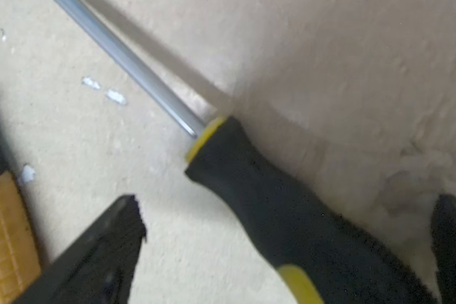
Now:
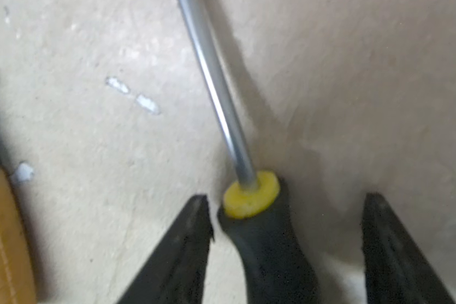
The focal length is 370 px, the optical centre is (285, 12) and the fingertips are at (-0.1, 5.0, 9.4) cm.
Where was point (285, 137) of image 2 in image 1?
[232, 107]
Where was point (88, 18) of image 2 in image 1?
[62, 28]
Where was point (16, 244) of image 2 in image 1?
[22, 238]
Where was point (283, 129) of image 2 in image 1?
[229, 101]
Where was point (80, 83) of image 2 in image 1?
[62, 86]
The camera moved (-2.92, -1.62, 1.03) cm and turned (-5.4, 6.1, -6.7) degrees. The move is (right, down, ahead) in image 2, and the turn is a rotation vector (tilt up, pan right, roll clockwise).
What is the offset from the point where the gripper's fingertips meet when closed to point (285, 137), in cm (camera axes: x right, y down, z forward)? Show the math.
Same point in image 1: (232, 107)
Lens distortion: small
Corrected for the turn = (232, 107) rotated by (5.4, -6.1, 6.7) degrees = (184, 63)
Disparity in x = 184 - 285 = -101 px
Pixels from centre = 184 - 285 = -101 px
Depth = (focal length · move right - pixels from centre · move ahead) / disparity = (370 · (-2.92) - (-101) · 1.03) / (-101) = (-1080.4 - (-104.03)) / (-101) = -976.37 / (-101) = 9.7 cm
Right of the camera ≈ 0.0 cm
Down from the camera ≈ 3.1 cm
Offset = (right, down, depth) - fingertips = (0.0, 3.1, 9.7) - (-0.1, 5.0, 9.4) = (0.1, -1.9, 0.3) cm
Would closing now pinch that exact spot? maybe
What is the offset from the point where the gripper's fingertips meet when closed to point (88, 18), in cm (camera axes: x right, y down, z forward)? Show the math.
Same point in image 1: (62, 28)
Lens distortion: small
Corrected for the turn = (62, 28) rotated by (5.4, -6.1, 6.7) degrees = (5, -38)
Disparity in x = 5 - 88 = -83 px
Pixels from centre = 5 - 285 = -280 px
Depth = (focal length · move right - pixels from centre · move ahead) / disparity = (370 · (-2.92) - (-280) · 1.03) / (-83) = (-1080.4 - (-288.4)) / (-83) = -792 / (-83) = 9.5 cm
Right of the camera = (x - centre x) · depth / focal length = (88 - 285) · 9.5 / 370 = -5.1 cm
Down from the camera = (y - centre y) · depth / focal length = (18 - 12) · 9.5 / 370 = 0.2 cm
Offset = (right, down, depth) - fingertips = (-5.1, 0.2, 9.5) - (-0.1, 5.0, 9.4) = (-5.0, -4.8, 0.1) cm
Would closing now pinch that exact spot? no
